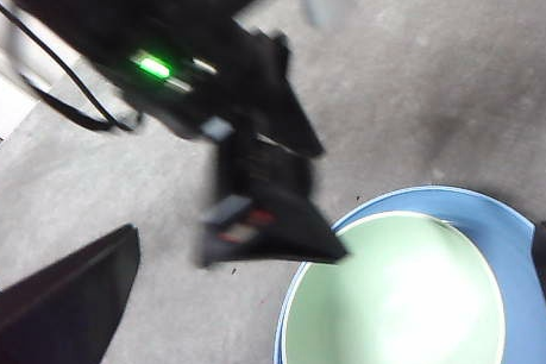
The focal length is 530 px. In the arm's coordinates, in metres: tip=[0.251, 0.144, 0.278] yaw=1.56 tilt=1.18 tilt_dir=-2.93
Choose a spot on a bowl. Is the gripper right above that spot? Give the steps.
Bowl: pixel (391, 309)
Going straight down, the gripper lands: below the picture
Gap right in the picture ≈ -0.079 m
Gap up in the picture ≈ 0.088 m
Picture right, in the arm's axes = (cos(yaw), sin(yaw)) = (cos(1.56), sin(1.56)) = (0.011, 1.000)
Picture up, in the arm's axes = (-sin(yaw), cos(yaw)) = (-1.000, 0.011)
Move = gap right * picture right + gap up * picture up = -0.079 * (0.011, 1.000) + 0.088 * (-1.000, 0.011) = (-0.089, -0.078) m
Target = tip + move = (0.251, 0.144) + (-0.089, -0.078) = (0.162, 0.066) m
Distance to move = sqrt((-0.089)^2 + (-0.078)^2) = 0.118 m
Lined up (within 0.02 m)? 0.118 >= 0.02, so no
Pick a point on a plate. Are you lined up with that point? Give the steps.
Plate: pixel (522, 226)
Going straight down, the gripper lands: below the picture
Gap right in the picture ≈ 0.020 m
Gap up in the picture ≈ 0.119 m
Picture right, in the arm's axes = (cos(yaw), sin(yaw)) = (cos(1.56), sin(1.56)) = (0.011, 1.000)
Picture up, in the arm's axes = (-sin(yaw), cos(yaw)) = (-1.000, 0.011)
Move = gap right * picture right + gap up * picture up = 0.020 * (0.011, 1.000) + 0.119 * (-1.000, 0.011) = (-0.119, 0.021) m
Target = tip + move = (0.251, 0.144) + (-0.119, 0.021) = (0.132, 0.165) m
Distance to move = sqrt((-0.119)^2 + 0.021^2) = 0.121 m
Lined up (within 0.02 m)? 0.121 >= 0.02, so no
